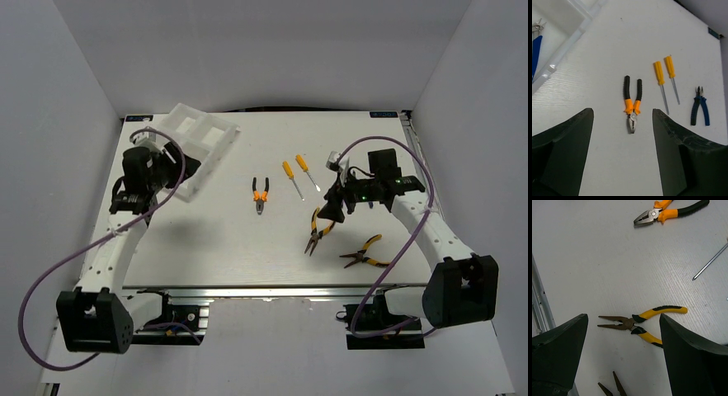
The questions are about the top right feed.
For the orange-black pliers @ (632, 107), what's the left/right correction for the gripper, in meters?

right by 0.014

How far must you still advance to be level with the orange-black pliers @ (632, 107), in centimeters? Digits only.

15.6

